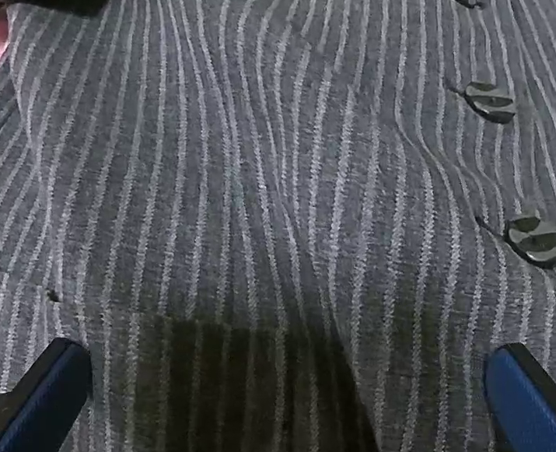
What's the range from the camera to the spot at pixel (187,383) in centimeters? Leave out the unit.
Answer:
11.5
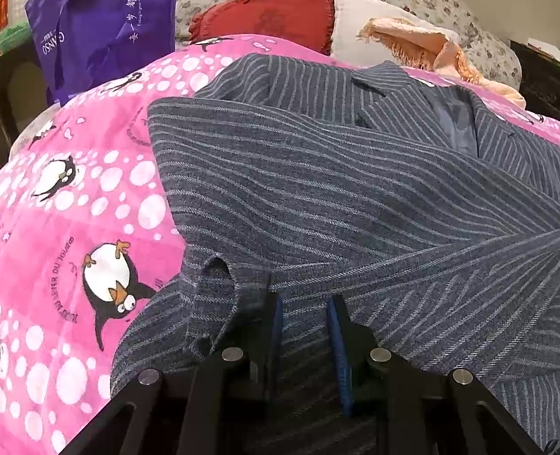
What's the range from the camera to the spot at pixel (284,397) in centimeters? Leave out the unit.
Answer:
8.7
